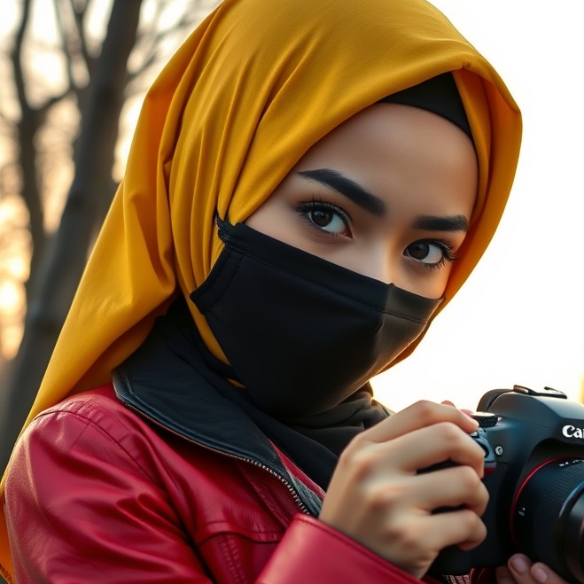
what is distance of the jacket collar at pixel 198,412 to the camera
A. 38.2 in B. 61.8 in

A.

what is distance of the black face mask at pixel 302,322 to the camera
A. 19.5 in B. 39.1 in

B.

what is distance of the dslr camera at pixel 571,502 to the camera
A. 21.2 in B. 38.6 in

B.

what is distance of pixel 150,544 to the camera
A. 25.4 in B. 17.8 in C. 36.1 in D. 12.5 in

C.

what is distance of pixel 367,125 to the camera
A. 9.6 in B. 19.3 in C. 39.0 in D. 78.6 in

C.

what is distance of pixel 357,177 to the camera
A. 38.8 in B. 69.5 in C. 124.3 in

A.

